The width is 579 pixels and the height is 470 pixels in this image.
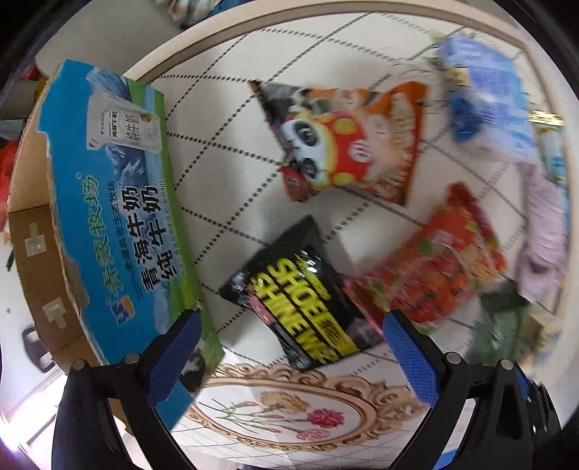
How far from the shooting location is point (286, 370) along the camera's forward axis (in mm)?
194

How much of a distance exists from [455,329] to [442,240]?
101 millimetres

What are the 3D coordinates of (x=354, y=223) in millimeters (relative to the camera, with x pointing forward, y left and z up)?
(148, -43, 15)

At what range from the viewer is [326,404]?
0.20m

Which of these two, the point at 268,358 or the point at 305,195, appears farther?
the point at 268,358

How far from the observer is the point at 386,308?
0.447 ft

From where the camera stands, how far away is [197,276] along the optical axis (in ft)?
0.60

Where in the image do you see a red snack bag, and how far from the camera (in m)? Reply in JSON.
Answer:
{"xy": [435, 267], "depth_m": 0.126}

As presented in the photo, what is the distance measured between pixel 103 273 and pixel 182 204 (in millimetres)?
102

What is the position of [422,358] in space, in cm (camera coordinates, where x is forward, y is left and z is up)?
(6.6, -5.0, -4.3)

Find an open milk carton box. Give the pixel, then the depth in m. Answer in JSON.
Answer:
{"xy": [109, 202], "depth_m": 0.094}

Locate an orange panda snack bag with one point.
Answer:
(347,141)

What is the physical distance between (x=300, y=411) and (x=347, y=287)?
7.25 inches

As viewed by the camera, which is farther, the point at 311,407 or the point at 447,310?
the point at 311,407

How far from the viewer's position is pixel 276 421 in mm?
221

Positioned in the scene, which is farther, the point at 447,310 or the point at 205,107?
the point at 205,107

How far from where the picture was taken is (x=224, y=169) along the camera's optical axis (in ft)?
0.52

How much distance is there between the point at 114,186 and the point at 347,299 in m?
0.17

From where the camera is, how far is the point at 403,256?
13.9 centimetres

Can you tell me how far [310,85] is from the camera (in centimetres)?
13.1
